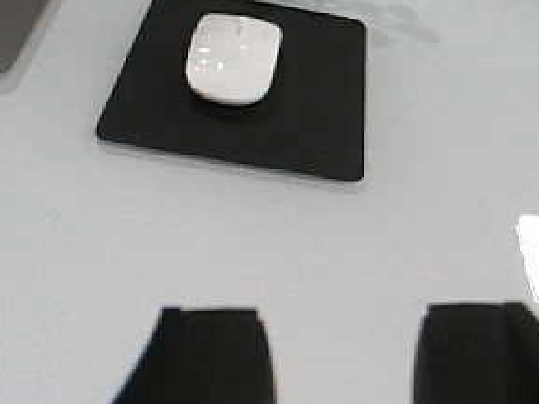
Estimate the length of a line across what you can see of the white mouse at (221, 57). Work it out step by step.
Actual span ≈ 5.7 cm
Edge pixels: (188, 50), (273, 68)
Apparent span = √((273 - 188)² + (68 - 50)²) = 87 px
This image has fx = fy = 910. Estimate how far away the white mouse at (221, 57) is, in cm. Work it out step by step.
Distance from the camera = focal length · actual span / apparent span = 910 · 5.7 / 87 = 59.6 cm
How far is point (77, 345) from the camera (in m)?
0.419
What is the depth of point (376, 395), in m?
0.427
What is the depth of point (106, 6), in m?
0.671
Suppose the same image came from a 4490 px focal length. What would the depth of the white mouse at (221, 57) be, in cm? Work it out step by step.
Distance from the camera = focal length · actual span / apparent span = 4490 · 5.7 / 87 = 294.2 cm
